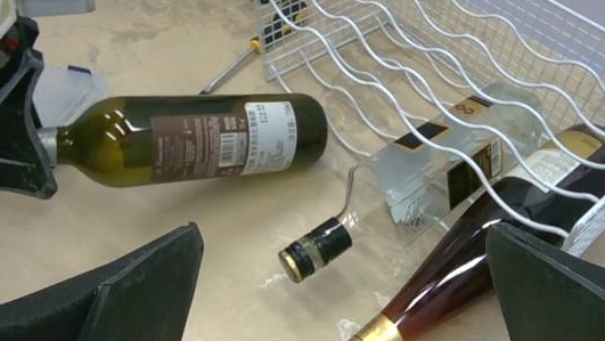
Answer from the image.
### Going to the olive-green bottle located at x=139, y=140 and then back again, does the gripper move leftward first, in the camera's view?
yes

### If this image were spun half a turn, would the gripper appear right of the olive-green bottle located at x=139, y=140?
no

